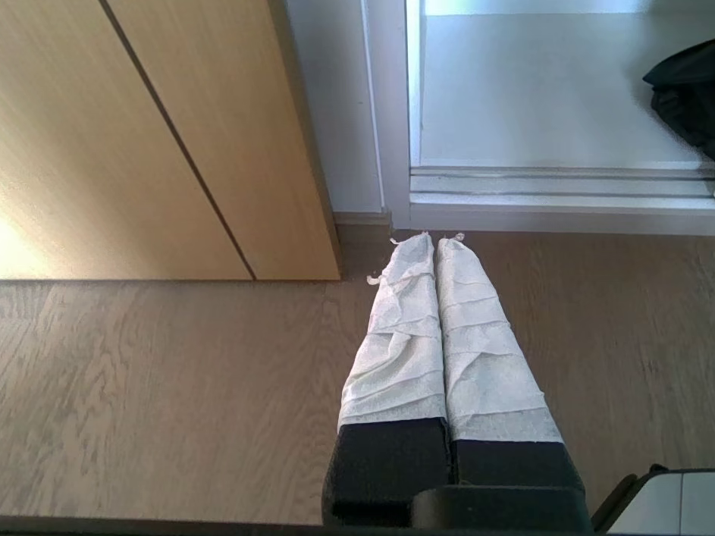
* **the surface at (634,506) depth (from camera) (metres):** 0.43
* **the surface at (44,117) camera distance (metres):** 0.59
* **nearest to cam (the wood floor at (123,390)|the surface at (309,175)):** surface at (309,175)
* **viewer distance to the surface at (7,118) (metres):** 0.60
